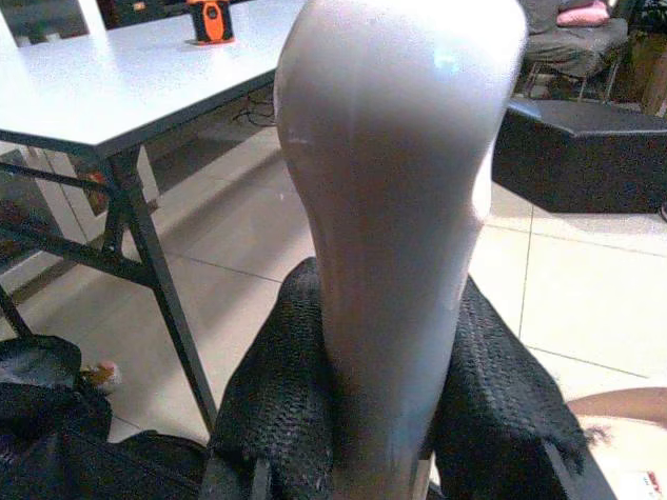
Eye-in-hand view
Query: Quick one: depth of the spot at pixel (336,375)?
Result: 2.4 in from the camera.
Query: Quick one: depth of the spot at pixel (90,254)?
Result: 23.7 in from the camera.
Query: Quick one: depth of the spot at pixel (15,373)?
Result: 32.7 in from the camera.
